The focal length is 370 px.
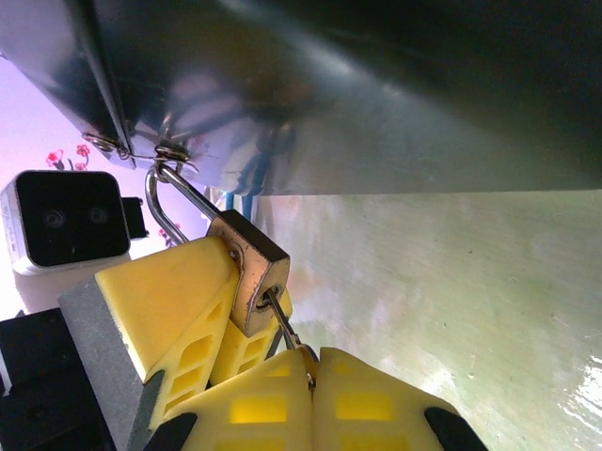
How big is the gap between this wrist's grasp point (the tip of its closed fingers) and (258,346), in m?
0.043

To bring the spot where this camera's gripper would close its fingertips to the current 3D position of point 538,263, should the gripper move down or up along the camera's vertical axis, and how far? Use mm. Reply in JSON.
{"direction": "up", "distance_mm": 26}

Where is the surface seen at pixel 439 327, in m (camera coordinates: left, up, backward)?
(-0.051, -0.038, -0.137)

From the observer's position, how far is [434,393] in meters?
0.139

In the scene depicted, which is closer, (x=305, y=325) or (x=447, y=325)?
(x=447, y=325)

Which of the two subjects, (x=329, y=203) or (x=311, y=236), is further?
(x=311, y=236)

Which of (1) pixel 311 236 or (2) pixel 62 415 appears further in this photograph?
(1) pixel 311 236

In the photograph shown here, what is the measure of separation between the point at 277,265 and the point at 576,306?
0.078 m

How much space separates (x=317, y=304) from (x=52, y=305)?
5.61 inches

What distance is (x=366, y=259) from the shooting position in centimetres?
18.3

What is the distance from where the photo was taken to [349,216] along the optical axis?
19.9 cm

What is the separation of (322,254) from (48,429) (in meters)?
0.154

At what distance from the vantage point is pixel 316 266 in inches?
9.33

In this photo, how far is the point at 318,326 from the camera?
0.234 metres

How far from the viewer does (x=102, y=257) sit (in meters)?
0.164

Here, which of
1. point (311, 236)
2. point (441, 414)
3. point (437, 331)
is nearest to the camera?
point (441, 414)

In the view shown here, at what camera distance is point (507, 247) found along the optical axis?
0.111m

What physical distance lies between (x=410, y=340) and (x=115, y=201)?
5.87 inches

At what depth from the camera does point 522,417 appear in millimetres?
106

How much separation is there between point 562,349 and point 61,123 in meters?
0.729

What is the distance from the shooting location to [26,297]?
0.496 ft

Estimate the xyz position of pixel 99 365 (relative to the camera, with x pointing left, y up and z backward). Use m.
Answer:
(0.061, -0.042, -0.108)

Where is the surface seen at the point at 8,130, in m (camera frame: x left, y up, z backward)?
(0.476, 0.155, -0.585)

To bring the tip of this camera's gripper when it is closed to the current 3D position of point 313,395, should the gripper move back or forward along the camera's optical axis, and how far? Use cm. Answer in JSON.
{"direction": "back", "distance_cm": 2.4}

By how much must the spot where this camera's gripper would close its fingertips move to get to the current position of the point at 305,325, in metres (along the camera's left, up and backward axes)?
(0.001, -0.032, -0.160)

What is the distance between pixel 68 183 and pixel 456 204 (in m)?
0.161

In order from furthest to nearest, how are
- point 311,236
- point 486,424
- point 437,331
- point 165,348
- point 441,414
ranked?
1. point 311,236
2. point 437,331
3. point 486,424
4. point 165,348
5. point 441,414
